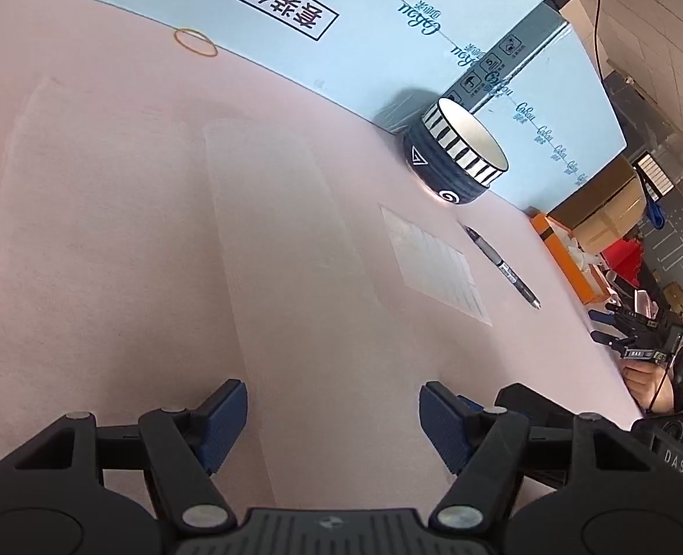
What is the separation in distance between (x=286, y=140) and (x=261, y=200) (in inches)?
3.61

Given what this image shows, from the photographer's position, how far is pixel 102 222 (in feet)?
0.55

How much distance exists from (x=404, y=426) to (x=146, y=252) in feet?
0.51

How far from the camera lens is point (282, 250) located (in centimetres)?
24.0

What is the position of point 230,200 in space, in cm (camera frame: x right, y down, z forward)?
(-6.2, -4.4, 23.7)

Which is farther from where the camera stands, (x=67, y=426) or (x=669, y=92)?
(x=669, y=92)

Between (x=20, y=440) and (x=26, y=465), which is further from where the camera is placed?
(x=20, y=440)

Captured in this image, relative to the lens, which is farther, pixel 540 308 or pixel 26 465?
pixel 540 308

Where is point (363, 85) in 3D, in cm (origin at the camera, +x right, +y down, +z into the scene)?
(2.5, -21.3, 44.9)

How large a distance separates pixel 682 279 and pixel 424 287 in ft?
24.20

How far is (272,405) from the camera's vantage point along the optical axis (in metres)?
0.17

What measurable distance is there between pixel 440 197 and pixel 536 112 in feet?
0.82

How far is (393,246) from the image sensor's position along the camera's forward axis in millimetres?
333

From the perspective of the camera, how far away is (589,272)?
0.85m

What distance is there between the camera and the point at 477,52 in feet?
1.45

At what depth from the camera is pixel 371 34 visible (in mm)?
397

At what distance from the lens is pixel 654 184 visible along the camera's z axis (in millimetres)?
5527

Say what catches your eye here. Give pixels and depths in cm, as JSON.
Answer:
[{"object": "bag", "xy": [168, 257], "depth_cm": 18.2}, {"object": "pink table", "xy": [534, 362], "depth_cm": 39.4}, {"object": "label sheet", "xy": [435, 263], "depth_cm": 36.9}]
